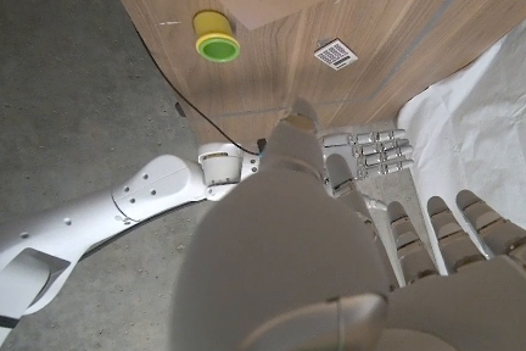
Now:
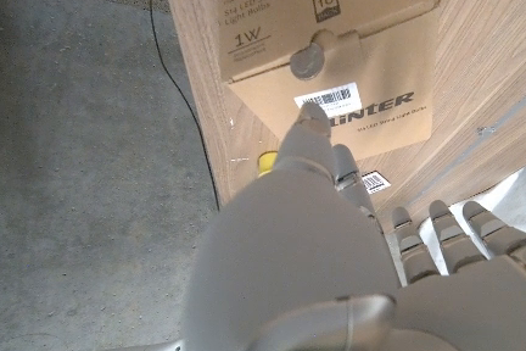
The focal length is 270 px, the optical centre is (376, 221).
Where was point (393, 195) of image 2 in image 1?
[363, 74]
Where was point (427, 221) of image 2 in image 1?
[406, 106]
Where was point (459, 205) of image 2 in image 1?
[438, 88]
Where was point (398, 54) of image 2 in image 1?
out of view
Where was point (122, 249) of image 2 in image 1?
[80, 148]
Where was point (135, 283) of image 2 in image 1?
[107, 183]
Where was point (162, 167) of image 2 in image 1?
[96, 51]
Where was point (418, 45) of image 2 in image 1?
out of view
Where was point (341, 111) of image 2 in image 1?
out of view
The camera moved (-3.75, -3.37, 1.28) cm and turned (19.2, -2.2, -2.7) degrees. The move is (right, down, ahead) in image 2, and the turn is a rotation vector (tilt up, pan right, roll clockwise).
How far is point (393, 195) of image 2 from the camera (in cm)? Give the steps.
Match in image 1: (363, 74)
Lens distortion: small, but non-square pixels can throw off triangulation
Estimated depth ≈ 70.2 cm
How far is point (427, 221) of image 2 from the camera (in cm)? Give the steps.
Match in image 1: (406, 106)
Lens distortion: small, but non-square pixels can throw off triangulation
Estimated depth ≈ 101.9 cm
